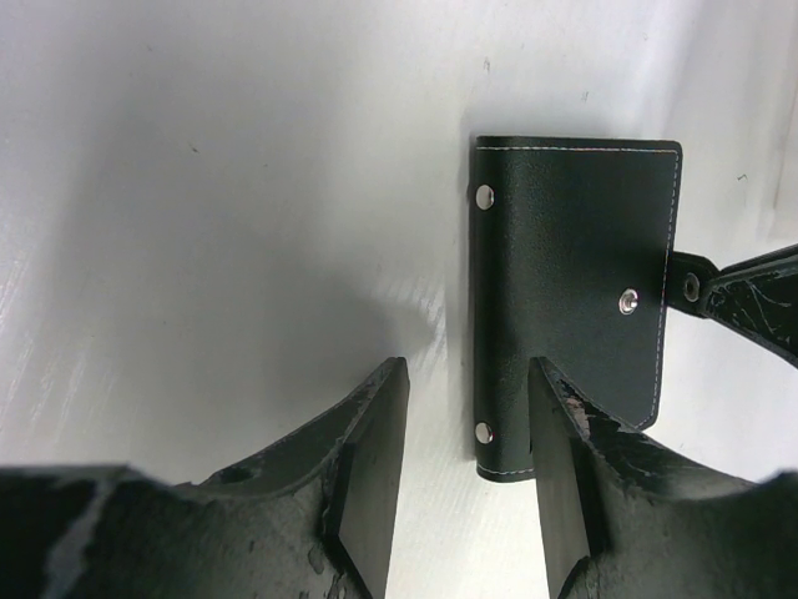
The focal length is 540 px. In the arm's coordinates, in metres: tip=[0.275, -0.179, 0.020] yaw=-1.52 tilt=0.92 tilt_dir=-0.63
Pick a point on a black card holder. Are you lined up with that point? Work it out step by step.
Black card holder: at (572, 199)
Spot straight below the gripper: (432, 354)
Offset right in the image ≈ 0.038 m
Offset up in the image ≈ 0.045 m
Image right, in the arm's axes = (cos(yaw), sin(yaw)) = (cos(-1.52), sin(-1.52)) = (0.051, -0.999)
Image up, in the arm's axes = (-sin(yaw), cos(yaw)) = (0.999, 0.051)
Move = offset right * image right + offset up * image up = 0.038 * (0.051, -0.999) + 0.045 * (0.999, 0.051) = (0.047, -0.036) m
New position = tip + move = (0.275, -0.179) + (0.047, -0.036) = (0.322, -0.215) m
Length of the move = sqrt(0.047^2 + (-0.036)^2) = 0.059 m
Lined up (within 0.02 m)? 0.059 >= 0.02, so no
